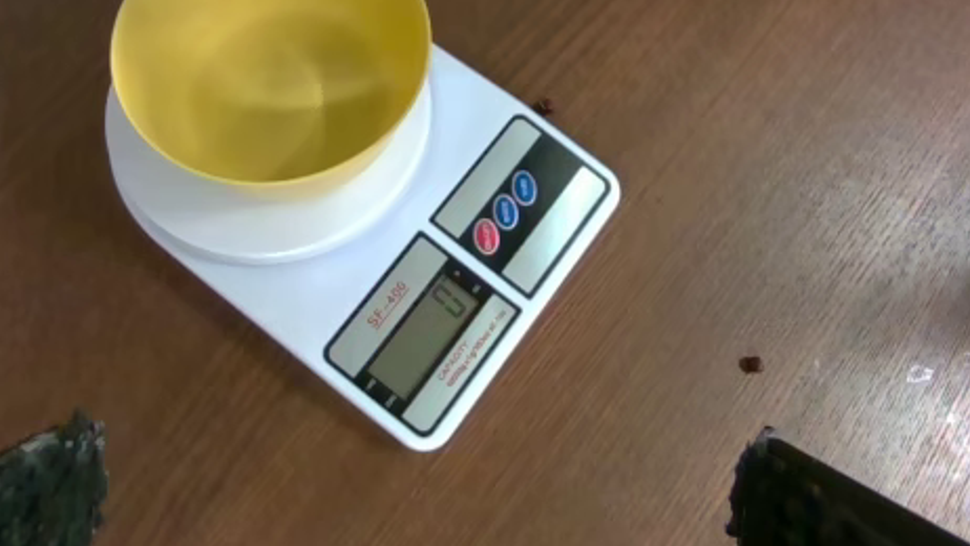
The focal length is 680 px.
With 0.39 m more along my pointing direction, would I still be short of the scale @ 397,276? (Y/N)
=> N
With 0.4 m more along my pointing direction, would I still be short of the bowl @ 271,38? (Y/N)
=> N
From the wrist camera view, is the scale on the gripper's left side? (Y/N)
=> Y
I'm trying to aim at the bowl @ 271,38 — tell me the sideways and up/down shift. Roughly is fine.
=> 0.07 m left and 0.01 m up
